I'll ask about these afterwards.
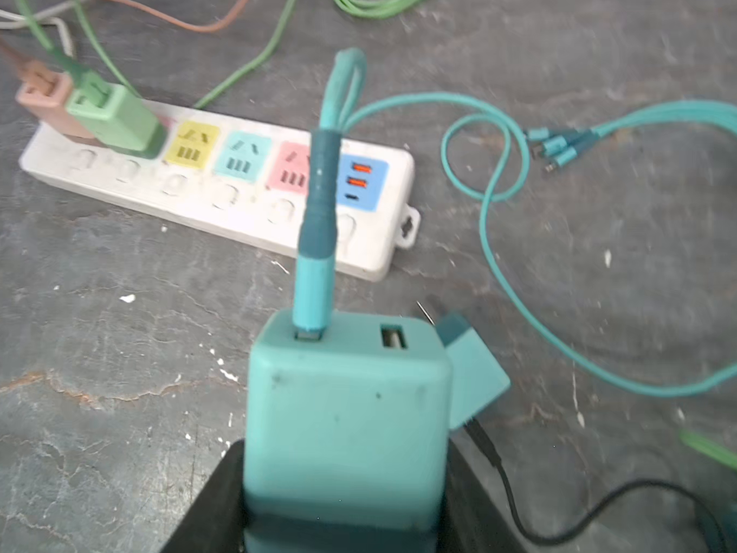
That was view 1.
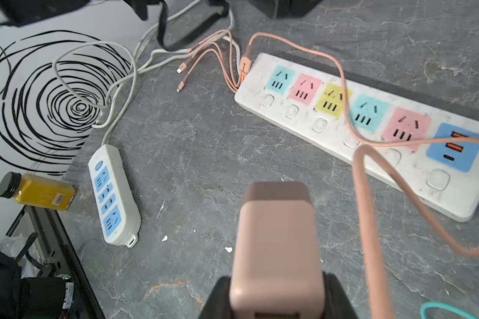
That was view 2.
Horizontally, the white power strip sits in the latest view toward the left.
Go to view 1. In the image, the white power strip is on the left.
